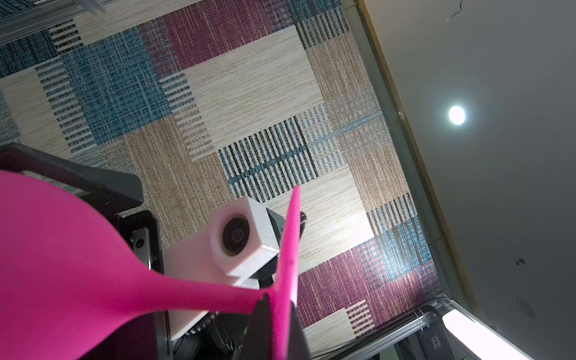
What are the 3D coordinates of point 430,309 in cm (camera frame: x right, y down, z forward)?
(36.9, 31.1, 82.4)

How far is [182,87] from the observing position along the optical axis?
0.69 metres

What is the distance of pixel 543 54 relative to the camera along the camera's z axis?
4.615ft

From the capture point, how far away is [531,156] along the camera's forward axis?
67.50 inches

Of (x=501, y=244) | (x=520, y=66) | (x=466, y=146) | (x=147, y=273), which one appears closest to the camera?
(x=147, y=273)

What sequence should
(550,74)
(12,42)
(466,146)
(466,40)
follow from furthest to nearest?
1. (466,146)
2. (466,40)
3. (550,74)
4. (12,42)

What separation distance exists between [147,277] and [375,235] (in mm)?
766

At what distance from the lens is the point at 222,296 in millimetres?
105

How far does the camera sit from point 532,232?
6.436 ft

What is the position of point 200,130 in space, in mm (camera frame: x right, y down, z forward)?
(-220, -116, 713)

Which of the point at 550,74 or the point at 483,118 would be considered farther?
the point at 483,118

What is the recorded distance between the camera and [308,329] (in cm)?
82.2

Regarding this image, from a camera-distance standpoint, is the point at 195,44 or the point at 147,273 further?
the point at 195,44

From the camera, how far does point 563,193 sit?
1.66 m

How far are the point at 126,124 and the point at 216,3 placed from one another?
0.35 meters

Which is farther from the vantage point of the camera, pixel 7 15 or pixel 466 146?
pixel 466 146

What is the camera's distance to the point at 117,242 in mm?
108

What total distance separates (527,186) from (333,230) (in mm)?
1683

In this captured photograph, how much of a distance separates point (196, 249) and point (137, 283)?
86mm

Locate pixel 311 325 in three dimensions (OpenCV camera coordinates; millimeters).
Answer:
(58, 353, 821)

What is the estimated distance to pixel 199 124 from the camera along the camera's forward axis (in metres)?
0.71

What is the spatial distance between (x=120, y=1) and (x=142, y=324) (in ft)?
2.63

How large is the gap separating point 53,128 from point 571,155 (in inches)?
84.40
